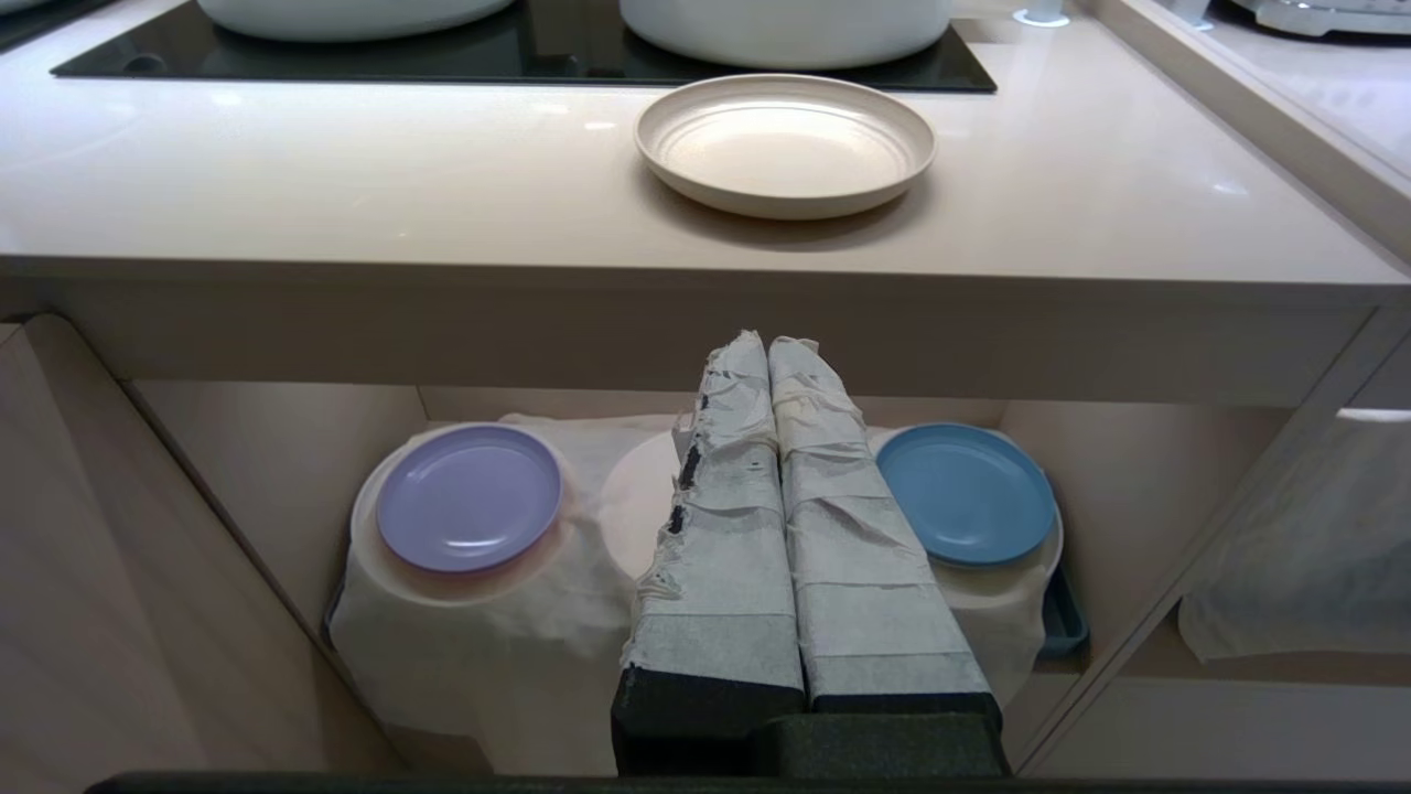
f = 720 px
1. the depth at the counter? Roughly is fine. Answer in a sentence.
The camera's distance to the counter comes out to 47 cm.
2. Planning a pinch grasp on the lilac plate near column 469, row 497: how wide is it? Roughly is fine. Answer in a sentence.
Measured across, the lilac plate near column 469, row 497 comes to 20 cm.
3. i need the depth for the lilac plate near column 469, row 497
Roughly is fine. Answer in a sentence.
From where the picture was taken, the lilac plate near column 469, row 497 is about 81 cm away.
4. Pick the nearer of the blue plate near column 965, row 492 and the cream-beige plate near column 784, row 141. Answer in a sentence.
Of the two, the blue plate near column 965, row 492 and the cream-beige plate near column 784, row 141, the one nearest the camera is the cream-beige plate.
